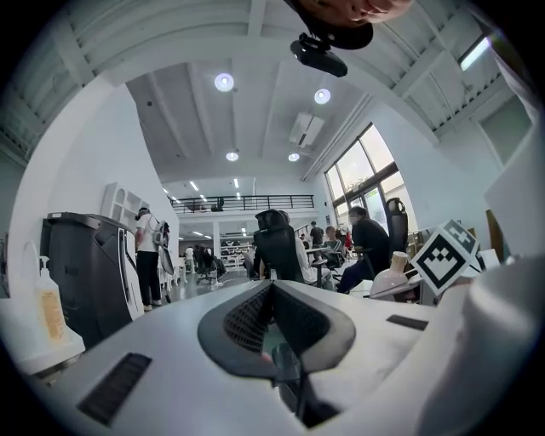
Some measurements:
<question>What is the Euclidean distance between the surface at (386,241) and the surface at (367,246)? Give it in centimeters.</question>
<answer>~19.9 cm</answer>
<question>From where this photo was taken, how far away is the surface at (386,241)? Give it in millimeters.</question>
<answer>The surface at (386,241) sits about 1022 mm away.</answer>
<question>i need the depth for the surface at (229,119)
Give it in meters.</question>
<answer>4.363 m, roughly.</answer>
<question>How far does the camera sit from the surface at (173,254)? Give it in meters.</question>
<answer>Estimated at 3.117 m.</answer>
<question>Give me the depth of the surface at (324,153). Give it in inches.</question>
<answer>Depth: 198.8 in.</answer>
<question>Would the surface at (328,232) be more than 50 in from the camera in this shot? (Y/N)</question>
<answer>Y</answer>
